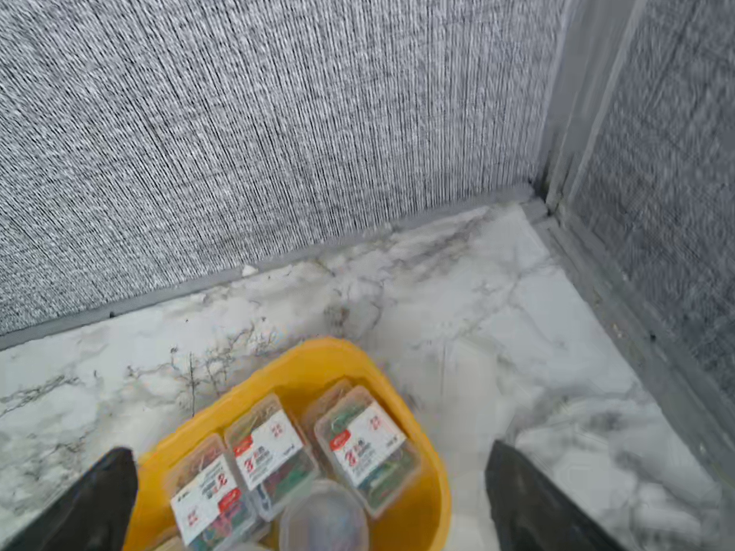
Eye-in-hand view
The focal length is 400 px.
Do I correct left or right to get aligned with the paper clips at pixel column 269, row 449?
left
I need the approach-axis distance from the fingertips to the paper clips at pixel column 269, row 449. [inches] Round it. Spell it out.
six inches
